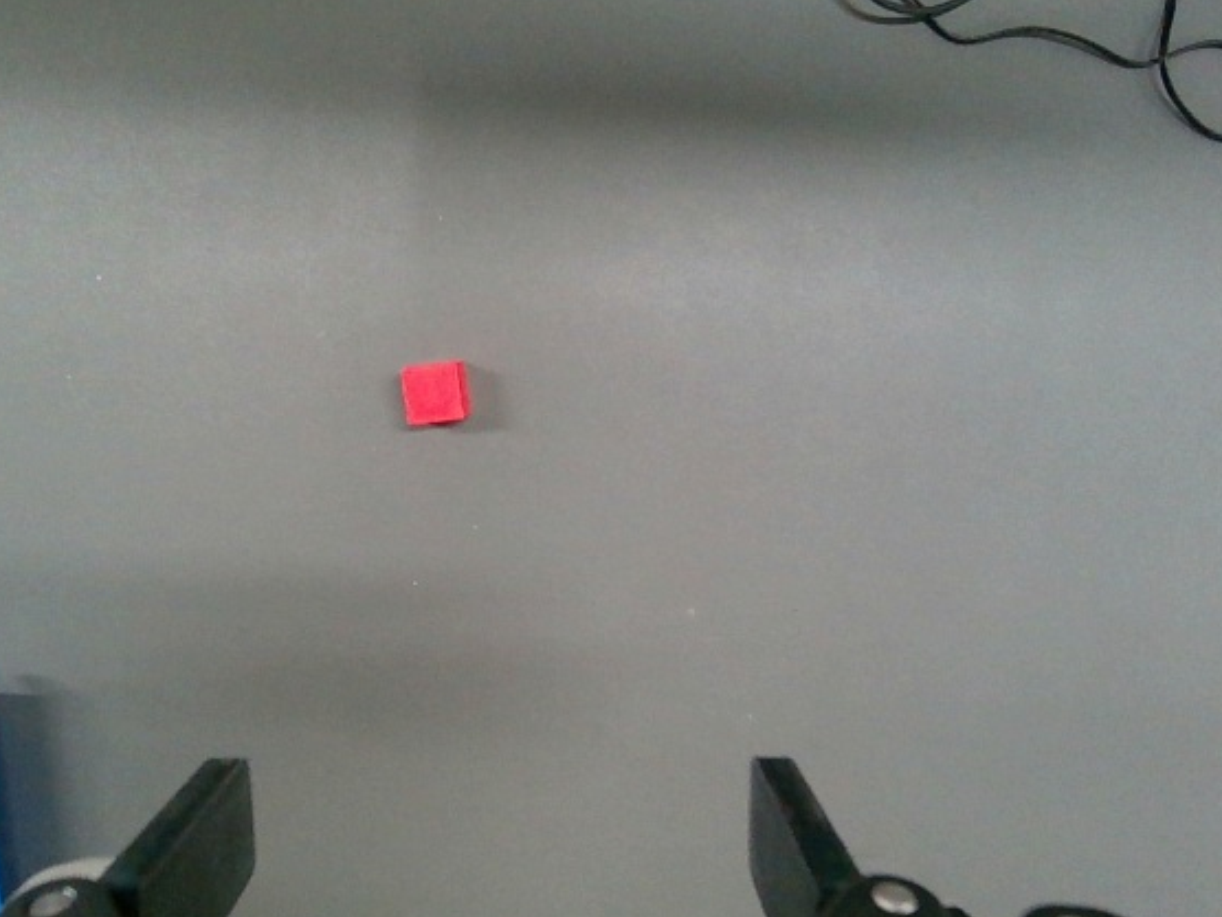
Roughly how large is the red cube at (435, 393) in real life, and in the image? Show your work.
Physical size ≈ 4.3 cm
Edges: (403, 398), (466, 389)
Size in pixels = √((466 - 403)² + (398 - 389)²) = 64 px
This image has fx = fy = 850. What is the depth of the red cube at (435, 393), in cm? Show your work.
Depth = focal length · physical size / size in pixels = 850 · 4.3 / 64 = 57.1 cm
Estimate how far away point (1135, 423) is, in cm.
56.8
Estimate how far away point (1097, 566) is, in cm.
58.3
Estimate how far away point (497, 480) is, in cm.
59.0
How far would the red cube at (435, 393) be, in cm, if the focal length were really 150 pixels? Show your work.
Depth = focal length · physical size / size in pixels = 150 · 4.3 / 64 = 10.1 cm
